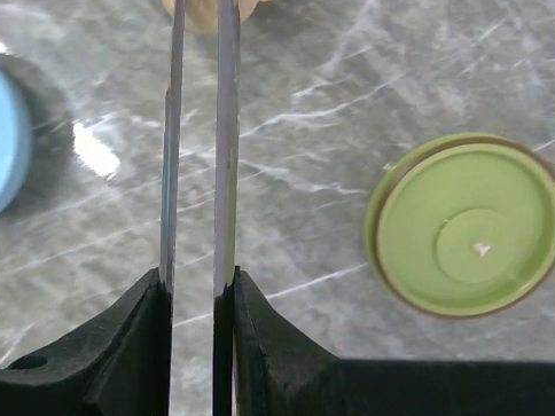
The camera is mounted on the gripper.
- Hey, how wide's the green lid @ (468, 218)?
- approx. 4 inches
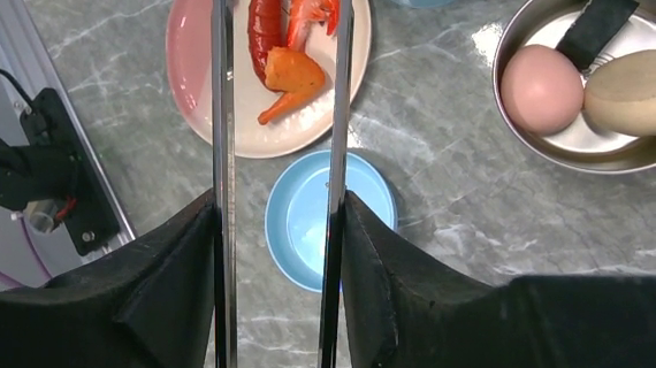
- Hey, how wide's the egg @ (542, 87)?
- approx. 2 inches
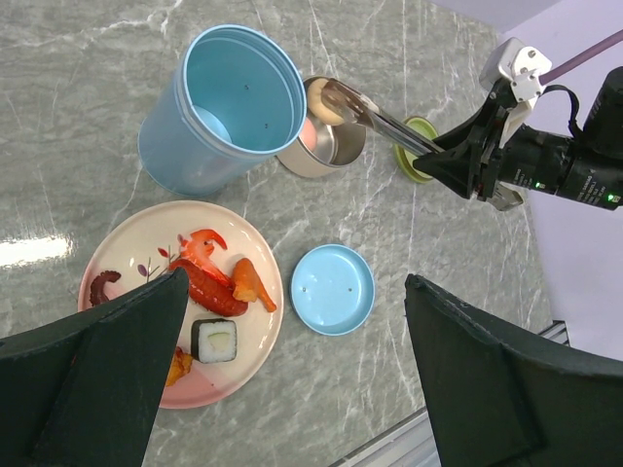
- Hey, how wide's the plate @ (332, 286)?
- approx. 4 inches
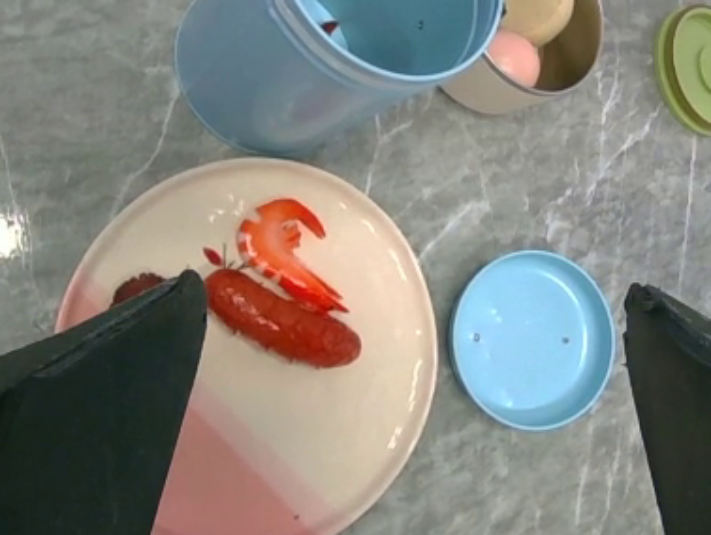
- Hey, how wide's the small blue dish @ (533, 328)?
- approx. 4 inches
